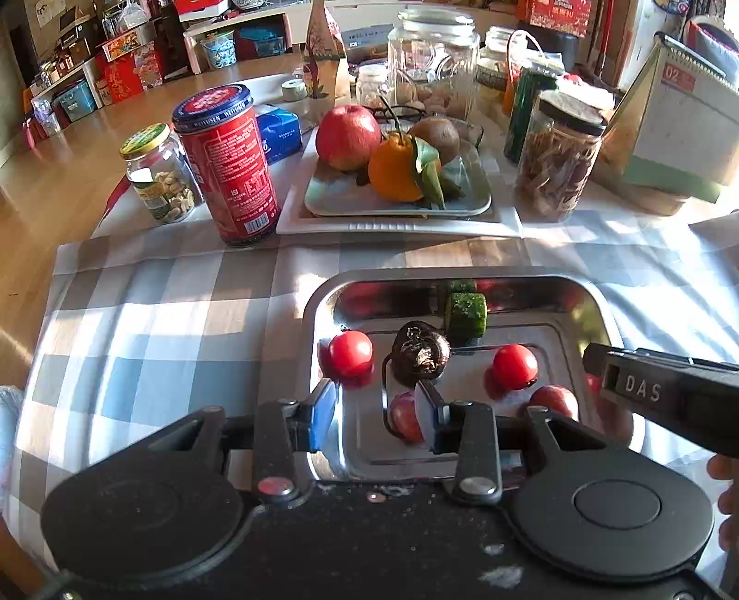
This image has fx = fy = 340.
- Not the pixel distance, the real one: how far is the nut jar at (160,173) from the kiwi at (437,136), in cm? Return JSON.
- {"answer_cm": 31.2}
- Between the pale plate at (462,203) and the red tin at (229,166), which is at greater depth? Return JSON.
- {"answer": "pale plate"}
- Could you estimate how far the apple at (349,136) is from the camera, in cm? Return JSON.
- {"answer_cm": 32.3}
- Checking: how far is the dark wrinkled fruit at (420,353) from my camera right now, in cm? Return JSON.
- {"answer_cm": 24.0}
- Has the tissue pack at (280,132) got more than 30 cm of space between it and the camera? Return JSON.
- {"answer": true}
- Would you say the small purplish fruit at (404,416) or the nut jar at (160,173) is farther from the camera? Return JSON.
- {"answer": "nut jar"}
- I'd like to know the distance between the apple at (349,136) and the pale plate at (462,203). Answer in cm. Return JSON.
- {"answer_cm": 13.4}
